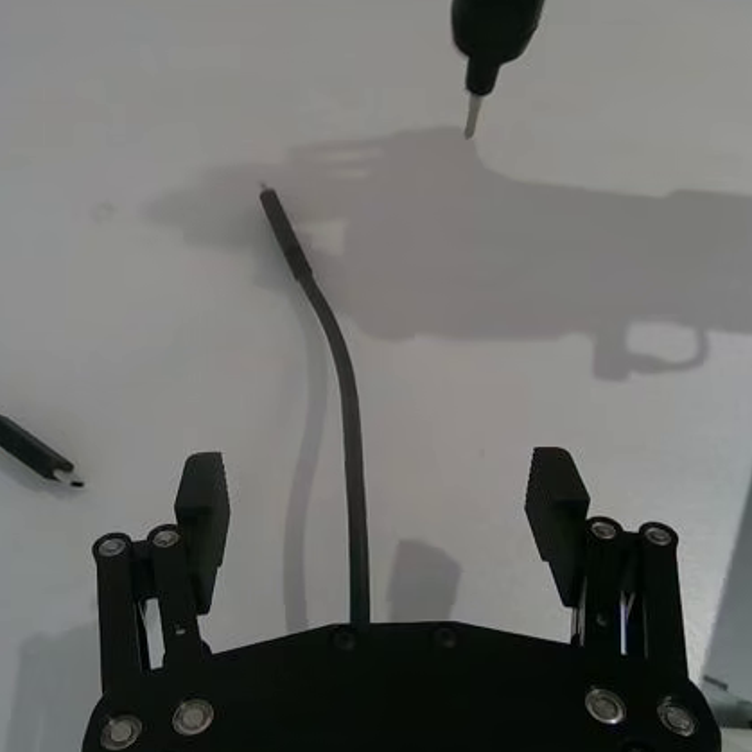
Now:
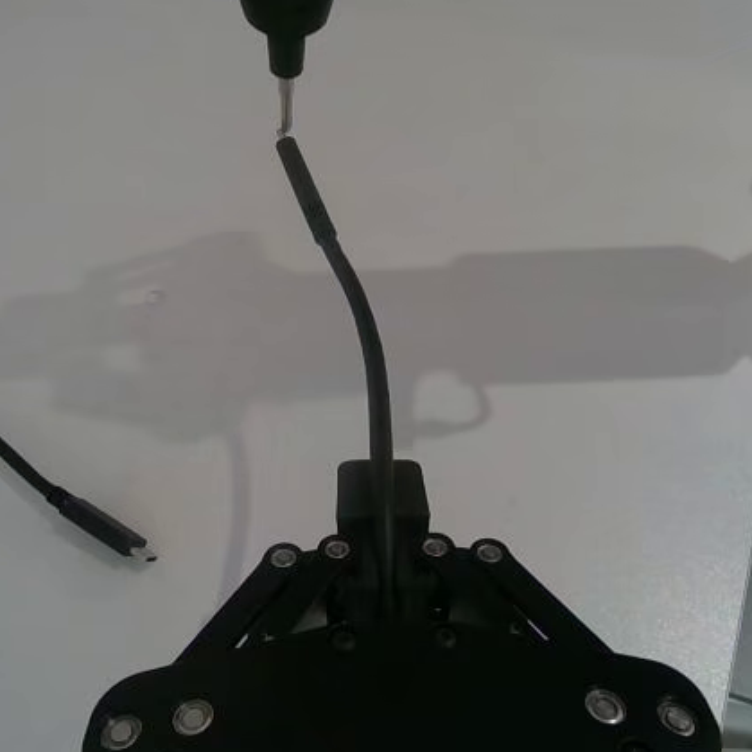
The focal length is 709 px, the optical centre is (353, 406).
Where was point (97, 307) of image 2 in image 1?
[40, 212]
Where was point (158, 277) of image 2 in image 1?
[111, 185]
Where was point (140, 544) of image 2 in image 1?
[66, 468]
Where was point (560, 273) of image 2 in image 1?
[549, 212]
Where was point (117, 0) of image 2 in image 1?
out of view
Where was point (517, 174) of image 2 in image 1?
[511, 106]
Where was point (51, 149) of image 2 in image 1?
[4, 42]
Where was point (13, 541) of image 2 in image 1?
out of view
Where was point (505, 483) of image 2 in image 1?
[472, 427]
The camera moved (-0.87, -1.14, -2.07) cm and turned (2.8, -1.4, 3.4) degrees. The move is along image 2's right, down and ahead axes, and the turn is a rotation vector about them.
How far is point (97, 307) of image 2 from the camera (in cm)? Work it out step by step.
Match in image 1: (40, 212)
Lens distortion: small
With the camera's turn undone = (40, 212) rotated by (-2.8, 1.4, -3.4) degrees = (54, 268)
Disparity in x = 54 - 97 = -43 px
Pixels from centre = 54 - 353 = -299 px
Depth = (focal length * move right - pixels from centre * move ahead) / disparity = (709 * (-0.87) - (-299) * (-2.07)) / (-43) = (-616.83 - 618.93) / (-43) = -1235.76 / (-43) = 28.7 cm
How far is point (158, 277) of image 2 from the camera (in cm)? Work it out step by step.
Match in image 1: (111, 185)
Lens distortion: small
With the camera's turn undone = (111, 185) rotated by (-2.8, 1.4, -3.4) degrees = (122, 238)
Disparity in y = 238 - 277 = -39 px
Pixels from centre = 238 - 406 = -168 px
Depth = (focal length * move down - pixels from centre * move ahead) / disparity = (709 * (-1.14) - (-168) * (-2.07)) / (-39) = (-808.26 - 347.76) / (-39) = -1156.02 / (-39) = 29.6 cm
